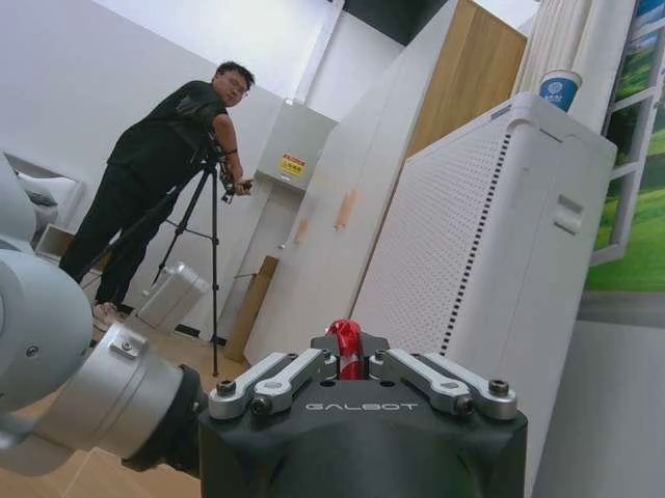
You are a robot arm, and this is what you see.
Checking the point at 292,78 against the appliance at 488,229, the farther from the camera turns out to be the point at 292,78.
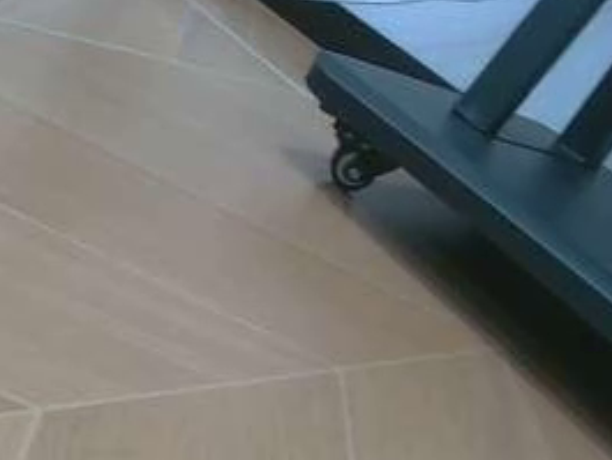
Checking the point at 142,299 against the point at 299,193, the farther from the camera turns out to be the point at 299,193.
